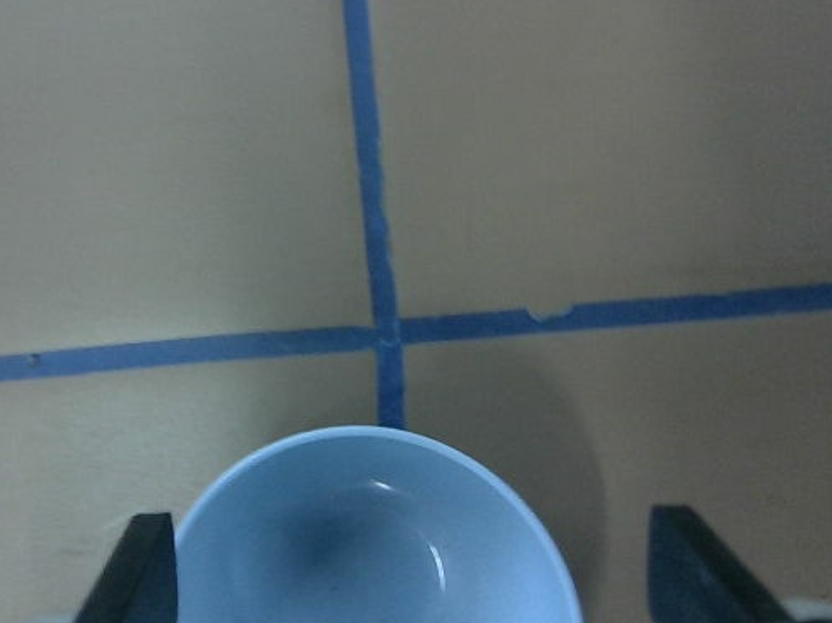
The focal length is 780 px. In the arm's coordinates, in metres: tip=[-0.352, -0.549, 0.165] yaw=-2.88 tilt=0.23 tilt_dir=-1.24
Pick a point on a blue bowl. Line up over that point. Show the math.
Blue bowl: pixel (350, 536)
Where the gripper would land: (387, 431)
Offset right in the picture ≈ -0.015 m
Offset up in the picture ≈ -0.037 m
Picture right, in the arm's axes = (cos(yaw), sin(yaw)) = (cos(-2.88), sin(-2.88)) = (-0.966, -0.259)
Picture up, in the arm's axes = (-sin(yaw), cos(yaw)) = (0.259, -0.966)
Move = offset right · picture right + offset up · picture up = -0.015 · (-0.966, -0.259) + (-0.037) · (0.259, -0.966) = (0.005, 0.040) m
Target = tip + move = (-0.352, -0.549) + (0.005, 0.040) = (-0.347, -0.509) m
Distance to move = √(0.005² + 0.040²) = 0.040 m
Lined up already (within 0.02 m)? 0.040 ≥ 0.02, so no
